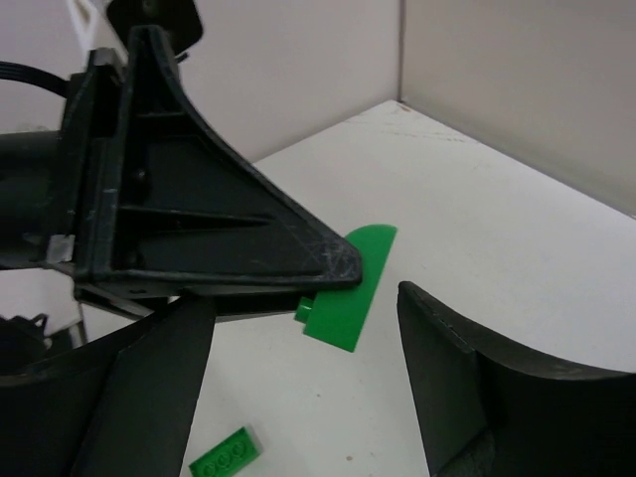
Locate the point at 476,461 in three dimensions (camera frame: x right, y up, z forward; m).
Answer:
(0.031, -0.044, 0.077)

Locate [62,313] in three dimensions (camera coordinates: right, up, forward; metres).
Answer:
(-0.371, -0.104, 0.559)

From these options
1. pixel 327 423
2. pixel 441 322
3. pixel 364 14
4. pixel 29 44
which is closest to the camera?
pixel 441 322

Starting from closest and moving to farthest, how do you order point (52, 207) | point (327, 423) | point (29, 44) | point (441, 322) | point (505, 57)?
point (441, 322), point (52, 207), point (327, 423), point (29, 44), point (505, 57)

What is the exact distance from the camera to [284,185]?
695 millimetres

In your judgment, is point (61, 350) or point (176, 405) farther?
point (61, 350)

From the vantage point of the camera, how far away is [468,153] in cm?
68.2

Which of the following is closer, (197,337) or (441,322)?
(441,322)

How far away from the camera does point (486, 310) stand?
463mm

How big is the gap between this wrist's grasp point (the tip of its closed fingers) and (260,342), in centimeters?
35.3

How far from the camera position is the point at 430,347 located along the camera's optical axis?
4.17 inches

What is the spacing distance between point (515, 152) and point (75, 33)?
70.6cm

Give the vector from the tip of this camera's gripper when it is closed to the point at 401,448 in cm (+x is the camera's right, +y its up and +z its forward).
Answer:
(8.4, -18.0, 22.5)

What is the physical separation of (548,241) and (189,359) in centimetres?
53.0

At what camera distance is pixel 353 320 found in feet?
0.444

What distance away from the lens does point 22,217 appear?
13.7 centimetres

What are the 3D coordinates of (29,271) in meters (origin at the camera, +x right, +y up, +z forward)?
(-0.474, -0.050, 0.633)

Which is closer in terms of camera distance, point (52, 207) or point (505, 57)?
point (52, 207)

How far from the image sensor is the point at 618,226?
522 millimetres

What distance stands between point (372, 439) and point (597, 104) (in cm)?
52.9

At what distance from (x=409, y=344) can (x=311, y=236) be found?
4.9 centimetres

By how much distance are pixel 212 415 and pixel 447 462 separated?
387 millimetres

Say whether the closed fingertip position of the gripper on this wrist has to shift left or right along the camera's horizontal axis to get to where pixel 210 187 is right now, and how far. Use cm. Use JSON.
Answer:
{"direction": "left", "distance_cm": 3.3}

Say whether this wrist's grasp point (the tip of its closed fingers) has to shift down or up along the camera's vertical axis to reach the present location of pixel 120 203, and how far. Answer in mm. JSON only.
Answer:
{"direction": "up", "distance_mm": 31}

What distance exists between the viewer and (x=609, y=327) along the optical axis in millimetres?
426

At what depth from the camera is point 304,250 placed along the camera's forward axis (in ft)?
0.435

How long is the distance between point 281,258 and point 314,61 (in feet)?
2.262
